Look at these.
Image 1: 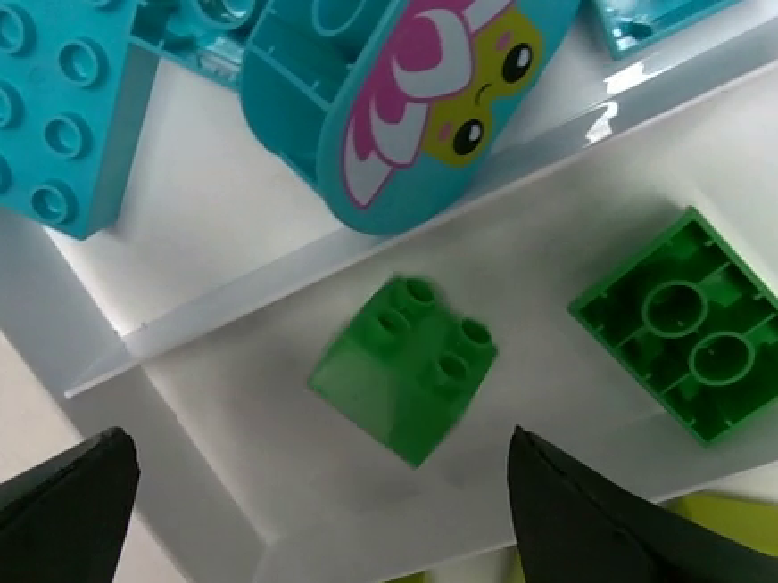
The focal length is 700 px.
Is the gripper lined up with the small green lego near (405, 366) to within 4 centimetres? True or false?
True
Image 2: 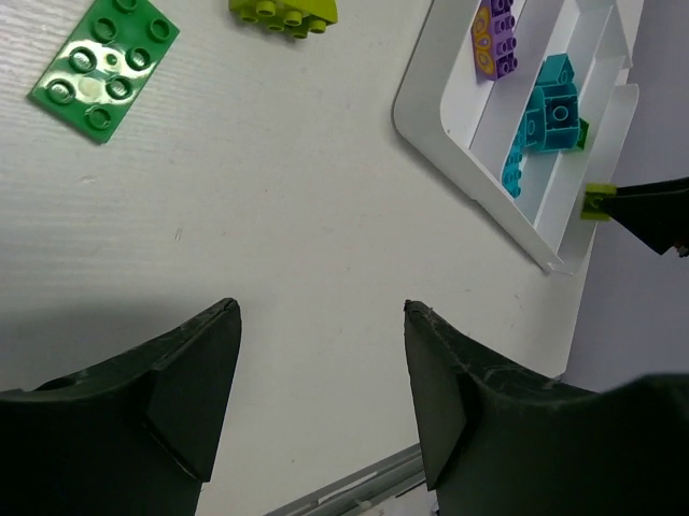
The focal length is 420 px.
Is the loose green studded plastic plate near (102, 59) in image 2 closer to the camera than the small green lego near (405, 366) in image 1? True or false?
False
